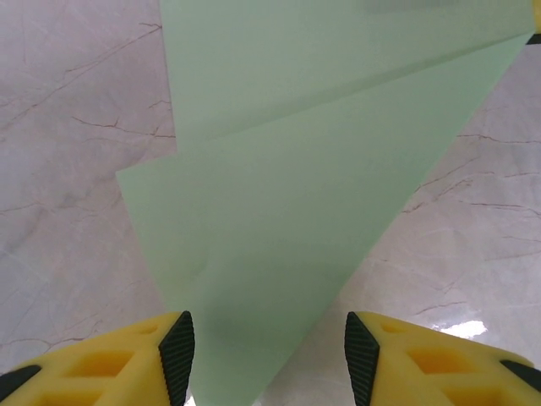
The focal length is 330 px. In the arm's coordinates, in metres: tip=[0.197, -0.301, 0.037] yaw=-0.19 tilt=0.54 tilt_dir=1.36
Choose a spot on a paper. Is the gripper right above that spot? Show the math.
Paper: pixel (256, 223)
Spot straight below the gripper: (267, 311)
Gap right in the picture ≈ -0.004 m
Gap up in the picture ≈ 0.031 m
Picture right, in the arm's axes = (cos(yaw), sin(yaw)) = (cos(-0.19), sin(-0.19)) = (0.982, -0.189)
Picture up, in the arm's axes = (-sin(yaw), cos(yaw)) = (0.189, 0.982)
Move = gap right · picture right + gap up · picture up = -0.004 · (0.982, -0.189) + 0.031 · (0.189, 0.982) = (0.002, 0.031) m
Goal = tip + move = (0.197, -0.301) + (0.002, 0.031) = (0.199, -0.270) m
Distance to move = √(0.002² + 0.031²) = 0.031 m
Lined up (within 0.02 m)? 0.031 ≥ 0.02, so no
